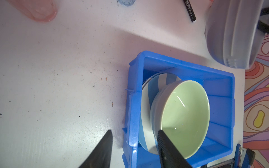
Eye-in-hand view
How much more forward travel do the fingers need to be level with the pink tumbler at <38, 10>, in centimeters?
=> Around 17.2 cm
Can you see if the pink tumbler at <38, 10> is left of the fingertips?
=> Yes
